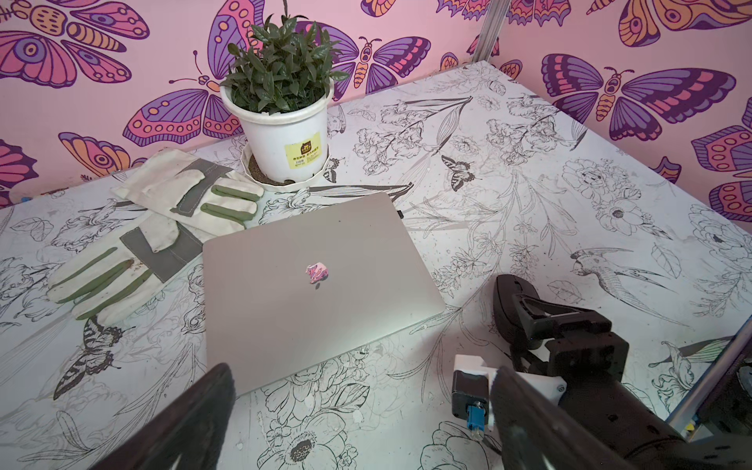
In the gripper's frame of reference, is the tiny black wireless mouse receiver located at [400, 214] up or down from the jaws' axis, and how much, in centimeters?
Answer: 8.9 centimeters down
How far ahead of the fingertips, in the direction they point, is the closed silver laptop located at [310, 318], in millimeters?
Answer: about 199 millimeters
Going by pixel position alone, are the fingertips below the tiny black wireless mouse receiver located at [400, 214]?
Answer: yes
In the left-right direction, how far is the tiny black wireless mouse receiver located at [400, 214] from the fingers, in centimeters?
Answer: 6.1 centimeters to the right
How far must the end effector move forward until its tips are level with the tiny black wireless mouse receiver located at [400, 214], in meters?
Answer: about 0.345 meters
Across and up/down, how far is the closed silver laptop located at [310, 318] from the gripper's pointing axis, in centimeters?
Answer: 7.1 centimeters to the left, 16.5 centimeters down
